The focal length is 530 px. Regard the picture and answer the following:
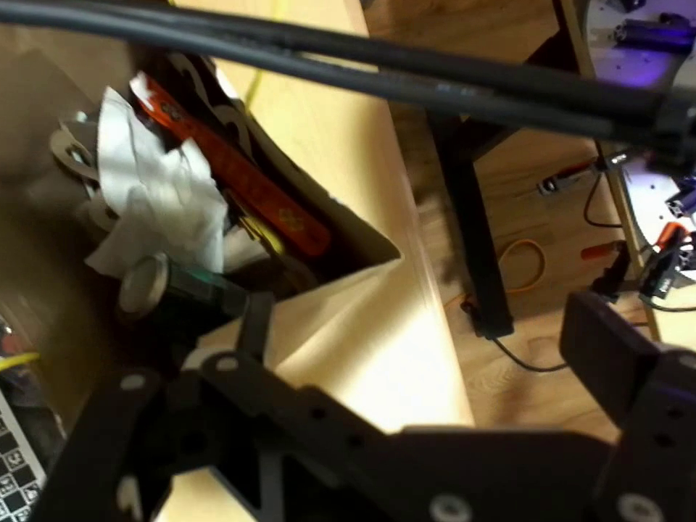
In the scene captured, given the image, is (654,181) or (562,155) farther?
(562,155)

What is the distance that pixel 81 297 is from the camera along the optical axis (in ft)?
1.26

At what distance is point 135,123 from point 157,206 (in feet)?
0.23

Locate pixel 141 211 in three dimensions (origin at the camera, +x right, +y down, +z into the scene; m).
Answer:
(-0.160, -0.038, 0.405)

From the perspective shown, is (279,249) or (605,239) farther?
(605,239)

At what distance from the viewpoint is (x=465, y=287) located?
1.48 m

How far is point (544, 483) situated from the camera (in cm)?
8.6

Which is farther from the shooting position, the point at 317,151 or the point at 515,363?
the point at 515,363

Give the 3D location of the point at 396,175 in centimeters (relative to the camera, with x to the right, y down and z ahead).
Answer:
(6.1, -10.8, 67.2)

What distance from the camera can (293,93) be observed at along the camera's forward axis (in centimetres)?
65.8

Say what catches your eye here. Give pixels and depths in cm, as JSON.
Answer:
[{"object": "red packet", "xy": [246, 174], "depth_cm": 45.0}]

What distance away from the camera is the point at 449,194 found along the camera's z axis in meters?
1.49

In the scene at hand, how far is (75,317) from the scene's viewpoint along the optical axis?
35.5 centimetres

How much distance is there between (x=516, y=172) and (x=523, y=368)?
550 millimetres

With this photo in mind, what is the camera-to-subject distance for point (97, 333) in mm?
376

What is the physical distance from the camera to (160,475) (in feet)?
0.36

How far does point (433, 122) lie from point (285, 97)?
0.85 meters
